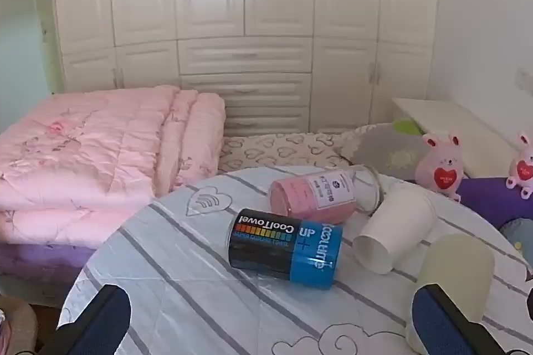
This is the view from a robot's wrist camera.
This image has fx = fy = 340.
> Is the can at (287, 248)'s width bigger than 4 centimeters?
yes
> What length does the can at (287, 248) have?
approximately 10.8 centimeters
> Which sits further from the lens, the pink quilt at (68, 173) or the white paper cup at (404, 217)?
the pink quilt
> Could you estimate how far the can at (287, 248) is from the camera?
approximately 31.7 centimeters
